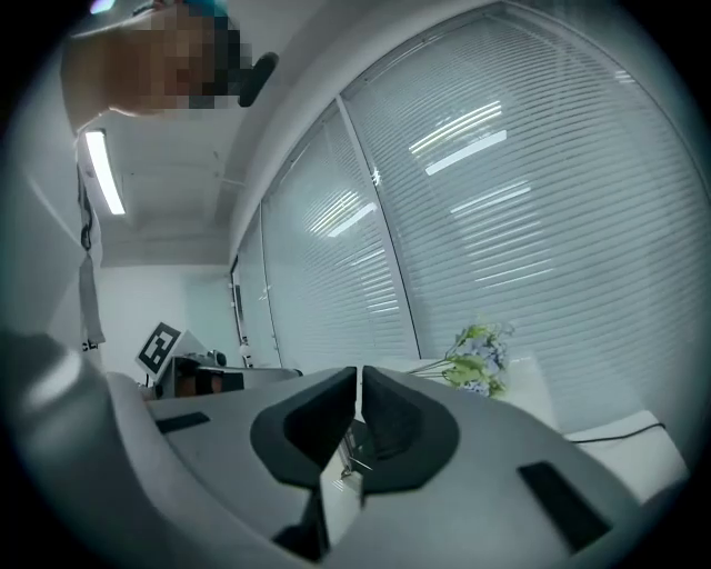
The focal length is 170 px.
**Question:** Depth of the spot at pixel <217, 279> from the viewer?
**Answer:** about 2484 mm

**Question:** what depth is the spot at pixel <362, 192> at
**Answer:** about 591 mm

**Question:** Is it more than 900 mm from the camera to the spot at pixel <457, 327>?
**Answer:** no

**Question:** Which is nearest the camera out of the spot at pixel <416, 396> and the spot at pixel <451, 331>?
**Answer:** the spot at pixel <416, 396>

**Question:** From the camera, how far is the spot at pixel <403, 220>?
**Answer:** about 492 mm

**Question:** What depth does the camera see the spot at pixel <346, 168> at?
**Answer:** about 653 mm

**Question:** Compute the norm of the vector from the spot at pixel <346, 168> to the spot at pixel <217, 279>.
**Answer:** about 3074 mm

